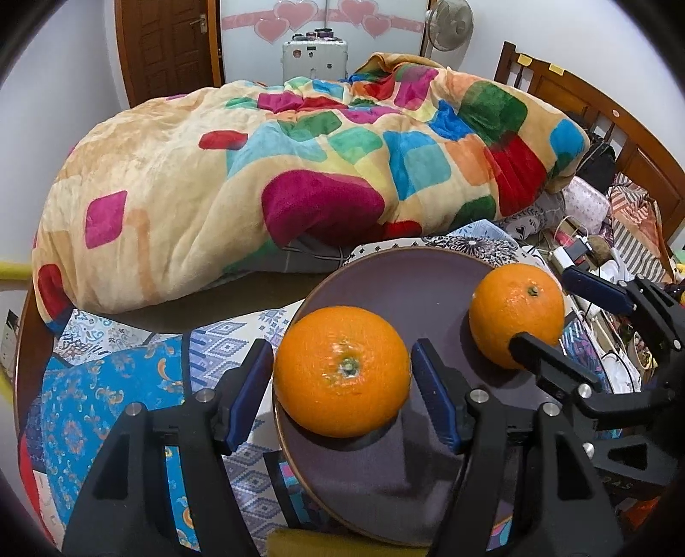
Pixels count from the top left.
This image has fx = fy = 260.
| depth at the point at x=492, y=276 | 140 mm |
| farther of the point at x=440, y=268 and the point at x=311, y=200 | the point at x=311, y=200 |
| the point at x=200, y=177 camera range | 308 mm |
| which nearer the point at x=444, y=250 or the point at x=174, y=210 | the point at x=444, y=250 |
| depth of the point at x=367, y=426 | 97 mm |
